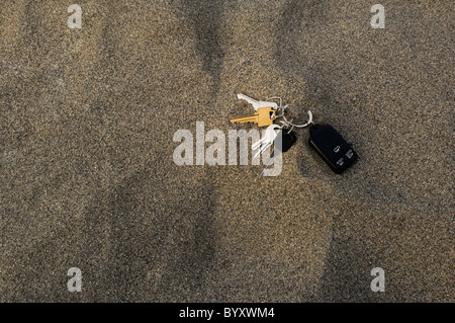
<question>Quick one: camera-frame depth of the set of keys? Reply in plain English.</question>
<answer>It's 25.3 inches away.</answer>
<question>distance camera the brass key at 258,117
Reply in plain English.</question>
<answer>I'd say 25.4 inches.</answer>
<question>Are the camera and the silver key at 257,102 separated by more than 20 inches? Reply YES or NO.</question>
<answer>YES</answer>
